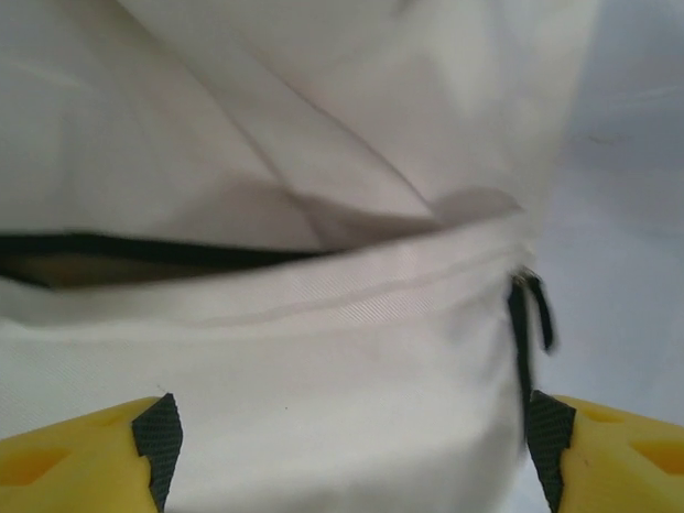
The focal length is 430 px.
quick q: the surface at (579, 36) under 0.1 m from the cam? nope
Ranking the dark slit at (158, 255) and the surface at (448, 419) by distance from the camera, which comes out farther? the surface at (448, 419)
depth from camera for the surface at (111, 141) approximately 0.12 m
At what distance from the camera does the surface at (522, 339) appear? approximately 0.25 m
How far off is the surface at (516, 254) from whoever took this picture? approximately 0.22 m
